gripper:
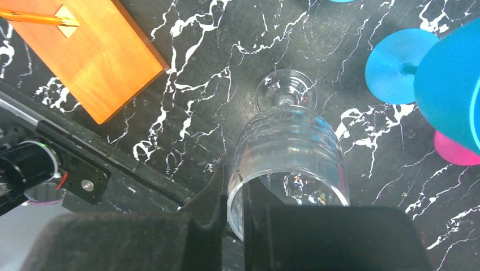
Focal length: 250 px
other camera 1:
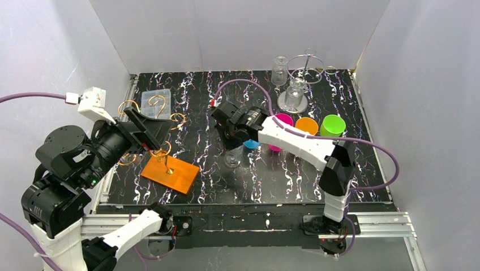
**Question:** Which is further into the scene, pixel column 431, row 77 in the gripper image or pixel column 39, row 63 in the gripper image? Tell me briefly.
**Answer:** pixel column 39, row 63 in the gripper image

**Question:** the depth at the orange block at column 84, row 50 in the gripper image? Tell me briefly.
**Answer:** Maybe 0.277 m.

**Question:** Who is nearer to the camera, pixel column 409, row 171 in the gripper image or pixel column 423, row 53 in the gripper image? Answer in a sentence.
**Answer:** Pixel column 423, row 53 in the gripper image is closer.

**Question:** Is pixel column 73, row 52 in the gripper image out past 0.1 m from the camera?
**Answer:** Yes

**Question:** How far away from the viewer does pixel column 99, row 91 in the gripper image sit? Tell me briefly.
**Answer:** Looks like 0.292 m.

